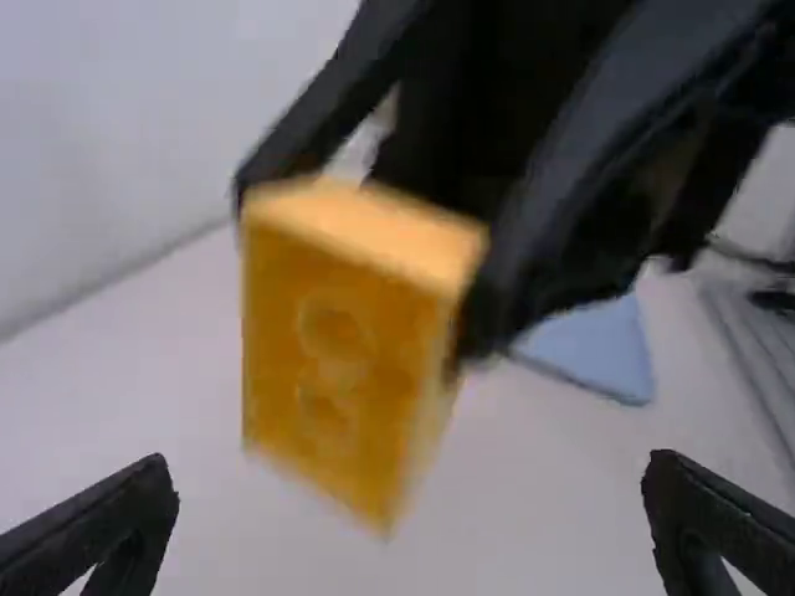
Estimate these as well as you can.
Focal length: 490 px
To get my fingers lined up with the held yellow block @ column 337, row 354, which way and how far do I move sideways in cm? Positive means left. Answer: 1.0
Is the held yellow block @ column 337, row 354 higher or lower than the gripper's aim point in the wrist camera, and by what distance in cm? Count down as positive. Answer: -3.9
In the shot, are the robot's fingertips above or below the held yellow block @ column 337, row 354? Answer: below
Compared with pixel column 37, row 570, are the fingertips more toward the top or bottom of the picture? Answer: top
